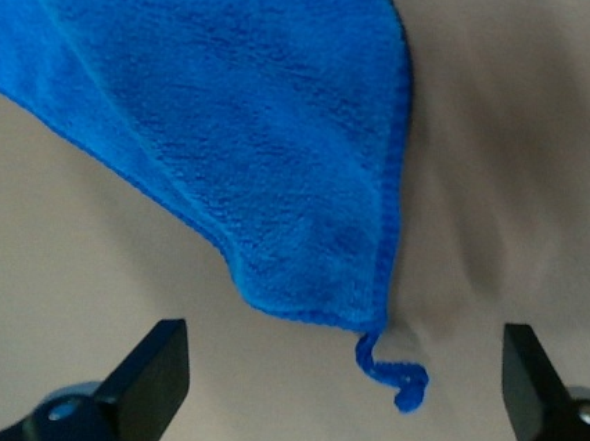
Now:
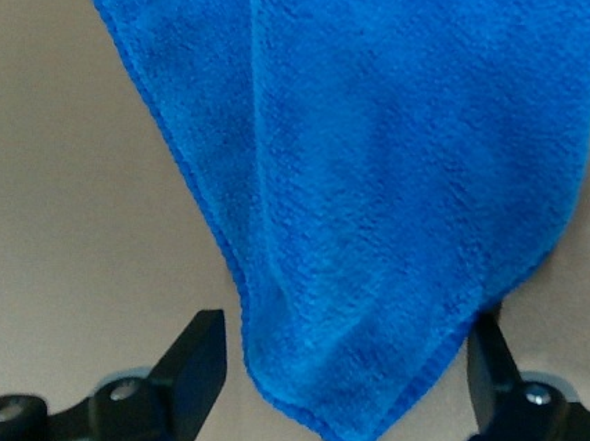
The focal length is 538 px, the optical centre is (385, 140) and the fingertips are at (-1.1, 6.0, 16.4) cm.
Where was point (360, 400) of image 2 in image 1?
[347, 282]
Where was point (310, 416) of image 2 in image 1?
[323, 315]
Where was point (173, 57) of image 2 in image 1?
[74, 103]
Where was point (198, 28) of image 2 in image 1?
[73, 71]
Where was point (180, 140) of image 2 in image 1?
[114, 161]
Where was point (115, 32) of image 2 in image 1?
[32, 110]
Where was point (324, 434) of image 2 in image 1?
[341, 325]
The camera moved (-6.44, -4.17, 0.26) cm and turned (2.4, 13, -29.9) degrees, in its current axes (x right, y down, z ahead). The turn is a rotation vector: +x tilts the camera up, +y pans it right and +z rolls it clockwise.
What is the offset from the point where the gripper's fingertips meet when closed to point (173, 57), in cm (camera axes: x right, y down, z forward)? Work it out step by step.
In image 1: (74, 103)
Lens distortion: small
Corrected for the turn = (74, 103) rotated by (-2.4, -13, 29.9) degrees = (-38, -88)
Disparity in x = -38 - 173 = -211 px
Pixels from centre = -38 - 385 = -423 px
Depth = (focal length * move right - pixels from centre * move ahead) / disparity = (538 * (-6.44) - (-423) * 0.26) / (-211) = (-3464.72 - (-109.98)) / (-211) = -3354.74 / (-211) = 15.9 cm
Right of the camera = (x - centre x) * depth / focal length = (173 - 385) * 15.9 / 538 = -6.3 cm
Down from the camera = (y - centre y) * depth / focal length = (57 - 140) * 15.9 / 538 = -2.5 cm
From the fingertips = (right, down, depth) - fingertips = (-6.3, -2.5, 15.9) - (-1.1, 6.0, 16.4) = (-5.2, -8.5, -0.5) cm
Would closing now pinch that exact spot? no
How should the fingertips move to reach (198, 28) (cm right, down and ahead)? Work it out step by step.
In image 1: (73, 71)
Lens distortion: small
Corrected for the turn = (73, 71) rotated by (-2.4, -13, 29.9) degrees = (-19, -119)
Disparity in x = -19 - 198 = -217 px
Pixels from centre = -19 - 385 = -404 px
Depth = (focal length * move right - pixels from centre * move ahead) / disparity = (538 * (-6.44) - (-404) * 0.26) / (-217) = (-3464.72 - (-105.04)) / (-217) = -3359.68 / (-217) = 15.5 cm
Right of the camera = (x - centre x) * depth / focal length = (198 - 385) * 15.5 / 538 = -5.4 cm
Down from the camera = (y - centre y) * depth / focal length = (28 - 140) * 15.5 / 538 = -3.2 cm
From the fingertips = (right, down, depth) - fingertips = (-5.4, -3.2, 15.5) - (-1.1, 6.0, 16.4) = (-4.3, -9.2, -0.9) cm
Would closing now pinch that exact spot? no
